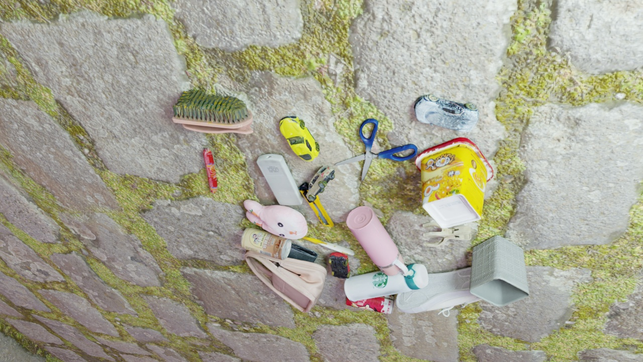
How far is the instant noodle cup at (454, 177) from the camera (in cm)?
80.7
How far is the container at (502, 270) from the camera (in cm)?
97.6
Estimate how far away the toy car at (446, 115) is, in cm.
75.5
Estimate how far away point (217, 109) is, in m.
0.825
